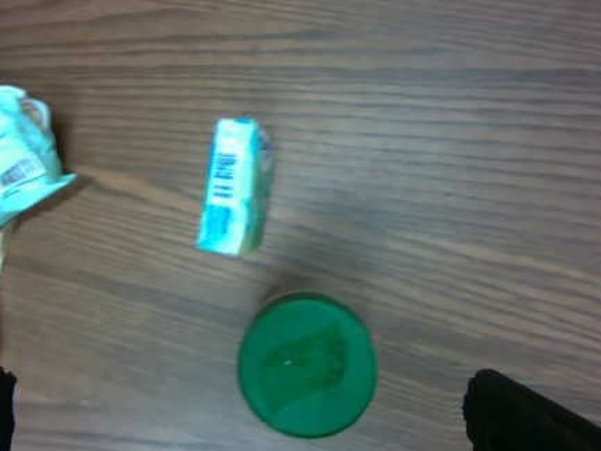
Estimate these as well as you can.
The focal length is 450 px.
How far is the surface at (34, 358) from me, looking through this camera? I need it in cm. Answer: 29.8cm
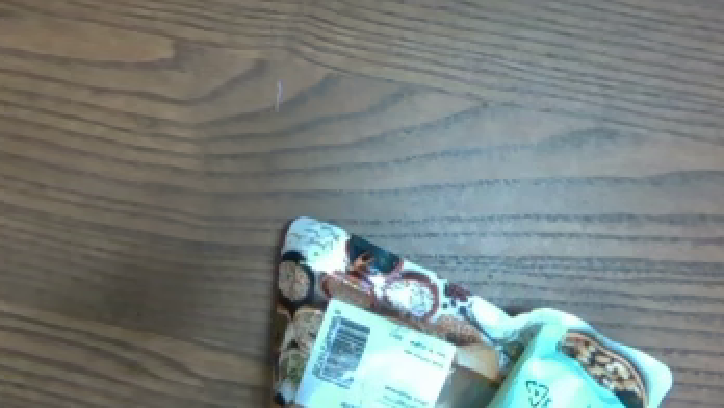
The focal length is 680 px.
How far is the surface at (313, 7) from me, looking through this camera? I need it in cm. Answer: 28.7cm
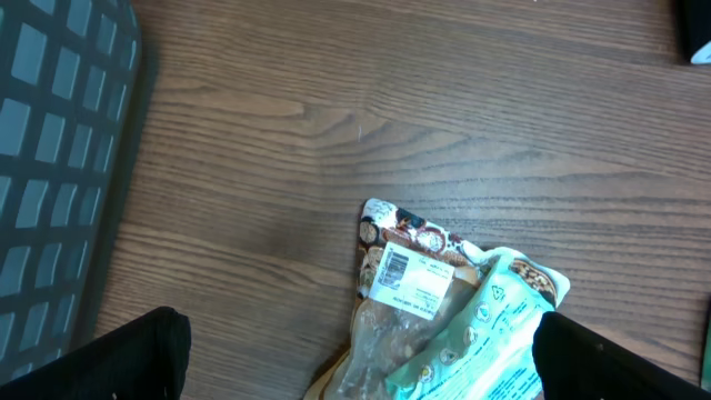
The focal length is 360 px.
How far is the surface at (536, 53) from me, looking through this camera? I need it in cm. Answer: 28.1cm
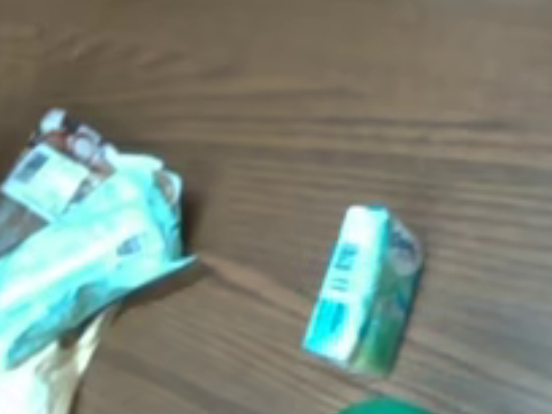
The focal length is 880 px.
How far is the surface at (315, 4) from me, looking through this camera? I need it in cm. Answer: 55.5cm
